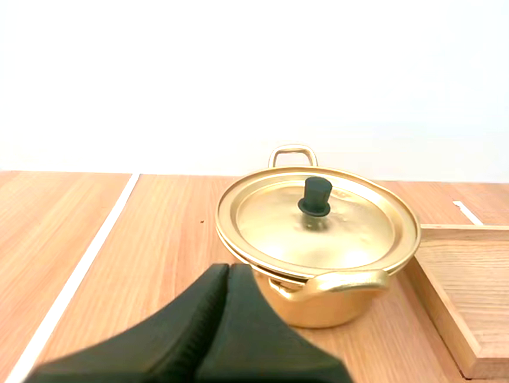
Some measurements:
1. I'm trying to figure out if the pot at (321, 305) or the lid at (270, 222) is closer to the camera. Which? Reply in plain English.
Out of the pot at (321, 305) and the lid at (270, 222), closest to the camera is the pot.
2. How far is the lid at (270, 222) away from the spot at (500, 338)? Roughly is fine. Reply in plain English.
Measured in 3D, the distance from the lid at (270, 222) to the spot at (500, 338) is 0.20 meters.
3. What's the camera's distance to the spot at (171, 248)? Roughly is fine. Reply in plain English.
In this image, the depth of the spot at (171, 248) is roughly 0.36 meters.
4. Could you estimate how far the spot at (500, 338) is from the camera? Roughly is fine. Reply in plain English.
Looking through the camera, the spot at (500, 338) is about 0.26 meters away.
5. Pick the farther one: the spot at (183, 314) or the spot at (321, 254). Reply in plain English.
Checking the spot at (183, 314) against the spot at (321, 254), the farther from the camera turns out to be the spot at (321, 254).
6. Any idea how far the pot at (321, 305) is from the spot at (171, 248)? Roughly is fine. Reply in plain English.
The distance of the pot at (321, 305) from the spot at (171, 248) is about 0.18 meters.
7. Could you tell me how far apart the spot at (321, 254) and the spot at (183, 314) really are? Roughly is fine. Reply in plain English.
Going straight from the spot at (321, 254) to the spot at (183, 314) covers 0.18 meters.
